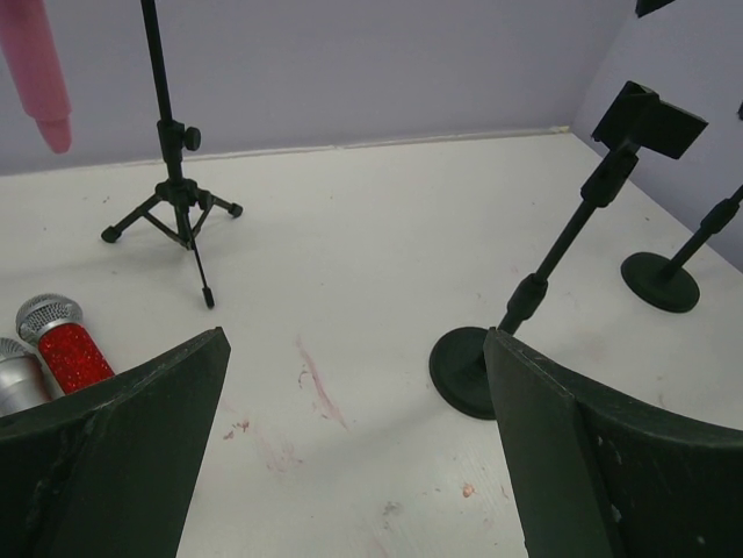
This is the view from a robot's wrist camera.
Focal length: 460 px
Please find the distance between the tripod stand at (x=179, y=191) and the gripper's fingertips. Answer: 0.388 m
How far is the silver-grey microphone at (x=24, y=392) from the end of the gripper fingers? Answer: 0.352 m
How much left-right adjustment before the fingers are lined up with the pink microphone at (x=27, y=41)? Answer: left 0.234 m
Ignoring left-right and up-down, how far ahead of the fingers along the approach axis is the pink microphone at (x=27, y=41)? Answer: 0.249 m
